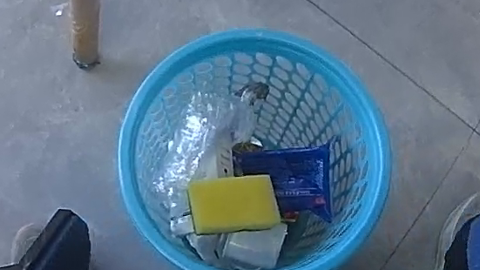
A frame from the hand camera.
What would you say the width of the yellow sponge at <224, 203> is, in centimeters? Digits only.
5.5

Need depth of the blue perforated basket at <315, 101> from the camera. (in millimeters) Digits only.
608

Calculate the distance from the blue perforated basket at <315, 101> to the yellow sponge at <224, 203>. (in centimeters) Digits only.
16.2

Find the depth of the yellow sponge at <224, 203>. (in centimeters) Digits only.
52.4

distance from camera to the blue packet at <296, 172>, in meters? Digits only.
0.582

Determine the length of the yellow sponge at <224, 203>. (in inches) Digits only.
3.4

